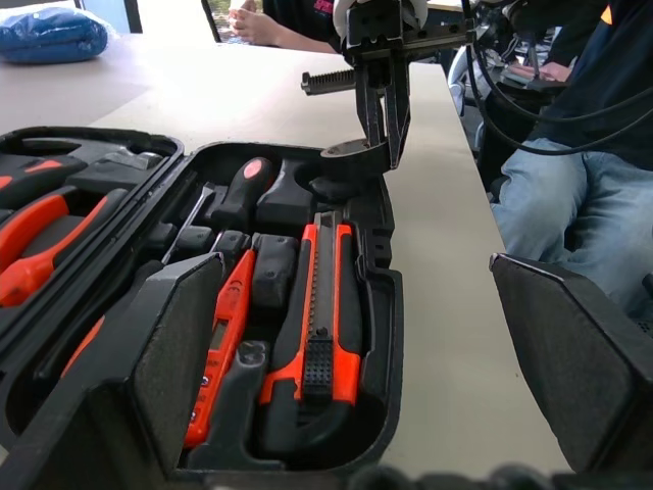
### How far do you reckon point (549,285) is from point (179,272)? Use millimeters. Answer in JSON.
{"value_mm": 74}

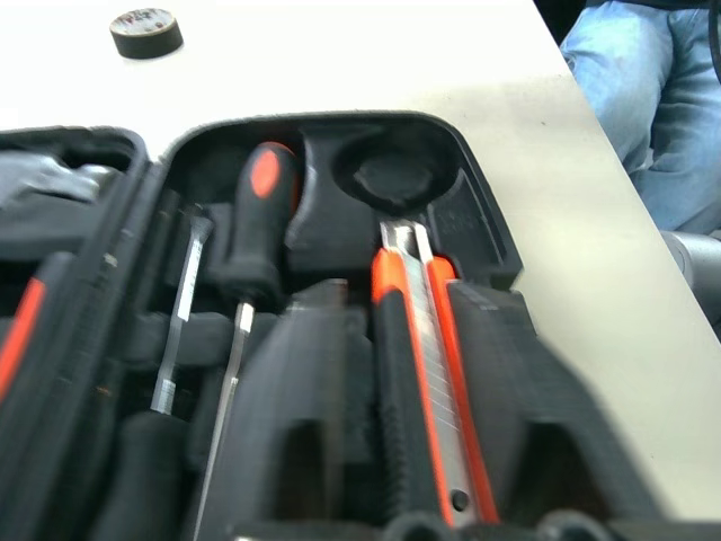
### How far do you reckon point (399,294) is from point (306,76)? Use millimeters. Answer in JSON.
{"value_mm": 240}

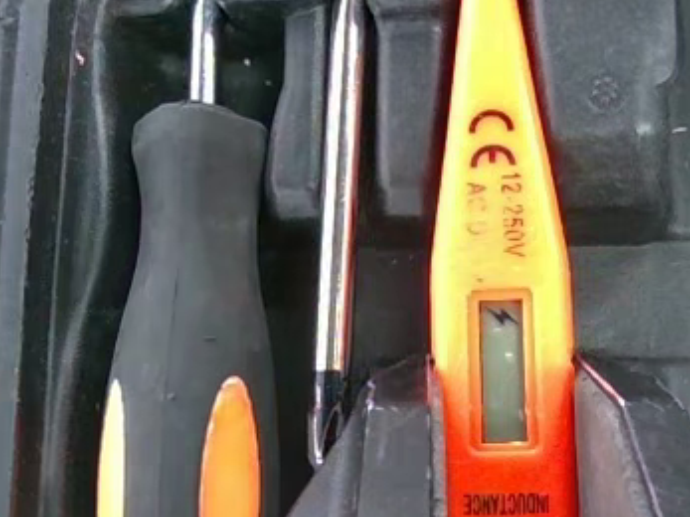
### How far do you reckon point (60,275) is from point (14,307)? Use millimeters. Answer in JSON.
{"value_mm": 8}

